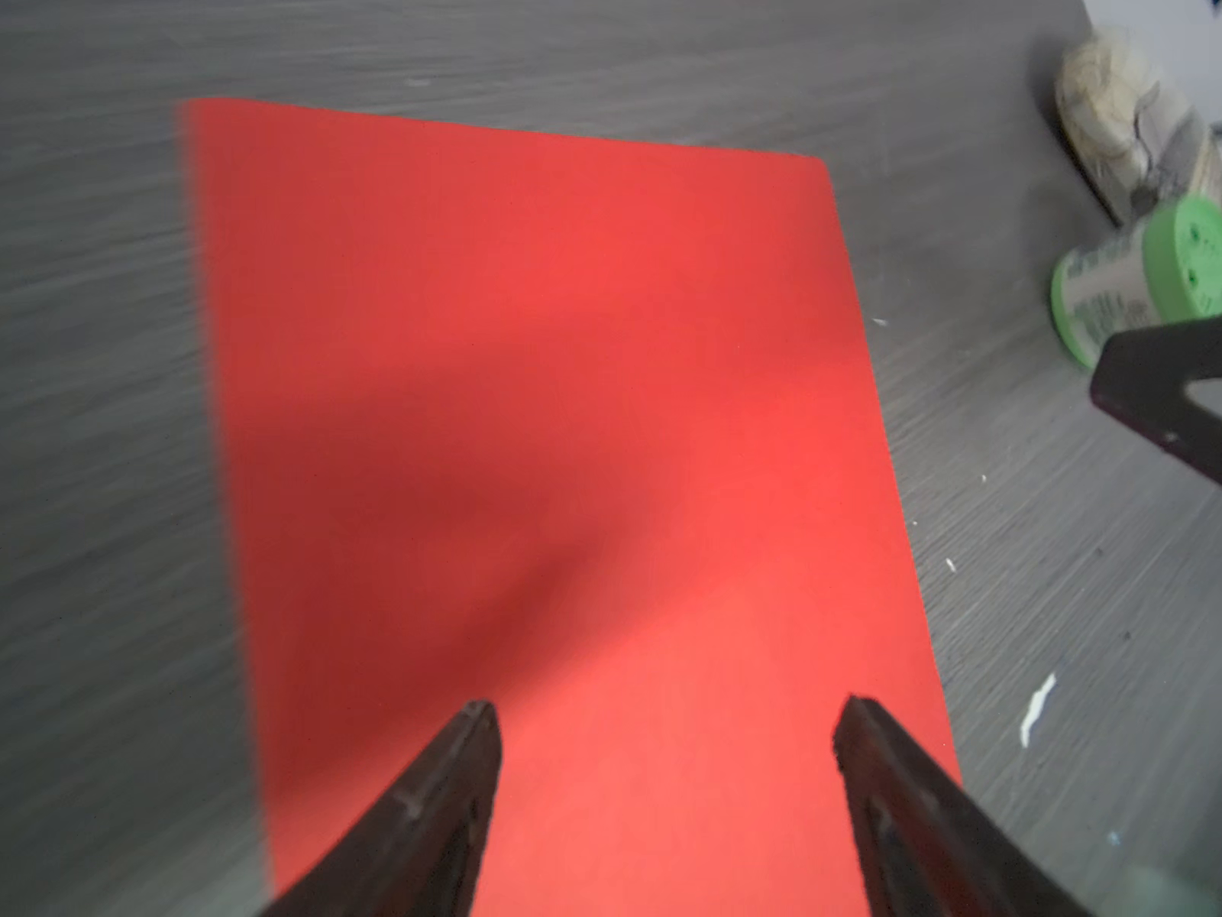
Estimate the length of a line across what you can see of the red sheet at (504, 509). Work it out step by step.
Real size ~ 20.8 cm
Edge pixels: (233, 540), (891, 467)
Size in pixels = sqrt((891 - 233)**2 + (540 - 467)**2) = 662 px
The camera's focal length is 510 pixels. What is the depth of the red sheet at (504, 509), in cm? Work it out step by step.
Depth = focal length * real size / size in pixels = 510 * 20.8 / 662 = 16.0 cm
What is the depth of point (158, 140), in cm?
12.1
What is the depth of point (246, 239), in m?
0.12
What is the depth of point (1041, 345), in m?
0.26
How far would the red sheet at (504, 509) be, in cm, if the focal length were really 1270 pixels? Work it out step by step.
Depth = focal length * real size / size in pixels = 1270 * 20.8 / 662 = 39.9 cm
